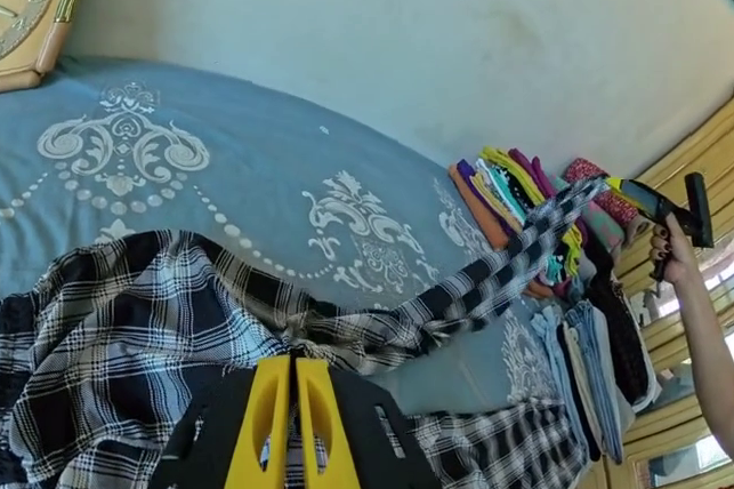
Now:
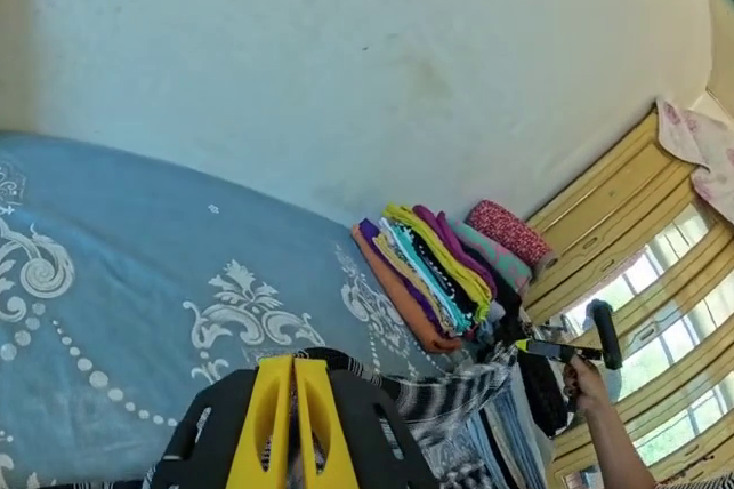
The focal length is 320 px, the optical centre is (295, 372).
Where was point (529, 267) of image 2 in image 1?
[621, 228]
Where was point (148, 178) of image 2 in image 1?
[266, 101]
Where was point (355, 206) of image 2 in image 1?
[452, 147]
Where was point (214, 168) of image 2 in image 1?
[322, 100]
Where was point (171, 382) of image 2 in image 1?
[292, 244]
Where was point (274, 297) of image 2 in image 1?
[378, 205]
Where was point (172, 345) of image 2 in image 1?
[293, 219]
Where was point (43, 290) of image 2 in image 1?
[185, 165]
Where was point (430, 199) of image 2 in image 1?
[526, 145]
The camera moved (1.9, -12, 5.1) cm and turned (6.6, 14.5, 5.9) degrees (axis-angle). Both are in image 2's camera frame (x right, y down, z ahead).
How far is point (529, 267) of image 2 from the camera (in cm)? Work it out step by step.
Match in image 1: (621, 228)
Lens distortion: too large to triangulate
Estimated depth ≈ 92.8 cm
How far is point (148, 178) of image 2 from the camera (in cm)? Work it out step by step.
Match in image 1: (266, 101)
Lens distortion: too large to triangulate
Estimated depth ≈ 46.4 cm
